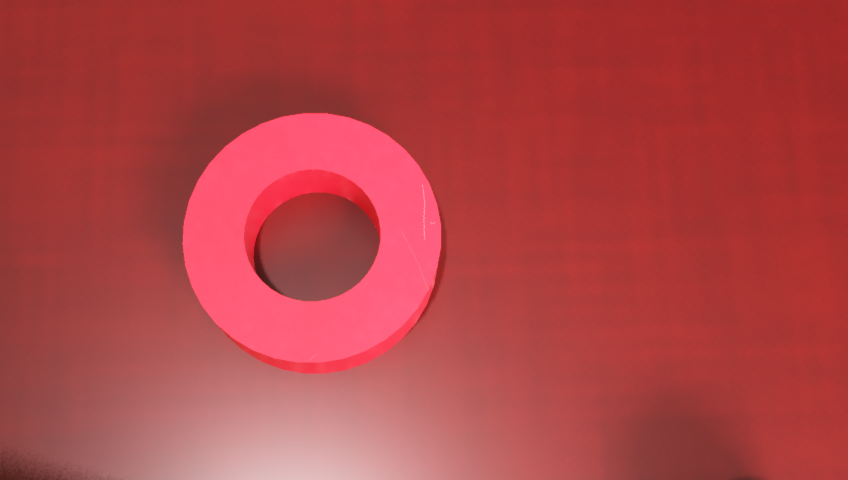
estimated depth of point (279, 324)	0.261m.
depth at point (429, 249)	0.266m.
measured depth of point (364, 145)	0.272m.
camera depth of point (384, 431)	0.274m.
